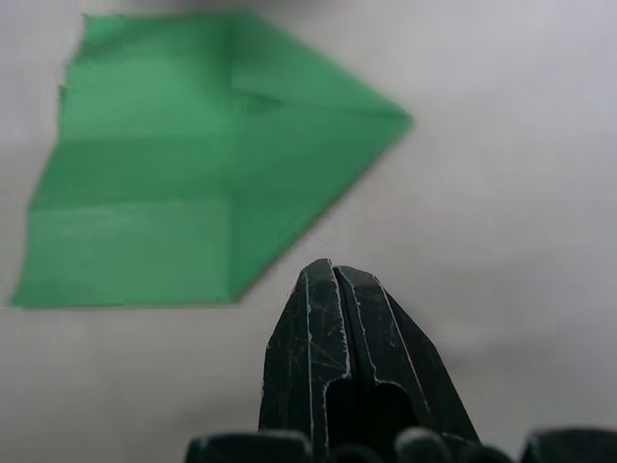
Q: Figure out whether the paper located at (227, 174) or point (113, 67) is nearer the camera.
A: The paper located at (227, 174).
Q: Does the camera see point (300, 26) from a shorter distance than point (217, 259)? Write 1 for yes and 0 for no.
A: 0
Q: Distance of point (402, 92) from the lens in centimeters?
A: 14.6 centimetres.
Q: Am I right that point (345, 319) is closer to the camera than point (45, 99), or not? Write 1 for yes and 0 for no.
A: 1
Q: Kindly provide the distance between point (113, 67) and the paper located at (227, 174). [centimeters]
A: 7.4 centimetres.
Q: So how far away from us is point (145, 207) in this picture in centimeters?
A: 13.1 centimetres.
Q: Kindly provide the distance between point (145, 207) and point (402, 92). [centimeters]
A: 10.5 centimetres.
